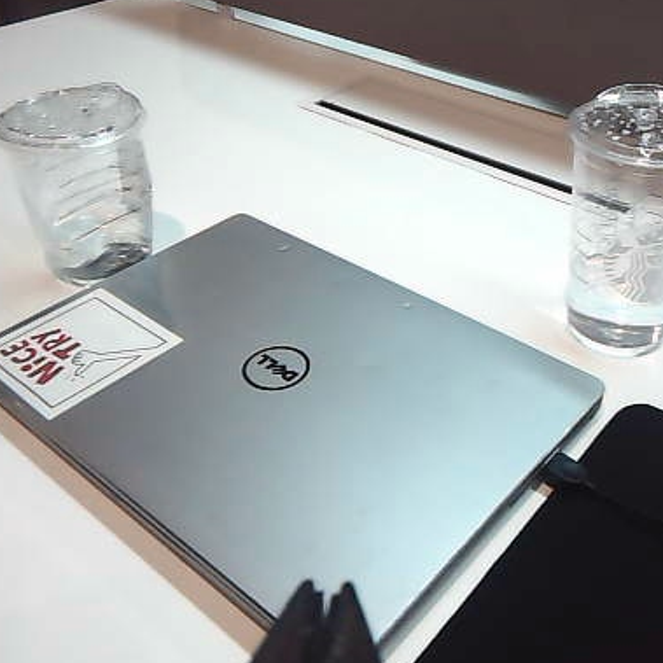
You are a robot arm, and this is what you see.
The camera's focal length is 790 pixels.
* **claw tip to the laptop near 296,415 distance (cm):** 35.3
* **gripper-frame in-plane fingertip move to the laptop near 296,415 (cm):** left: 5.8 and down: 20.2
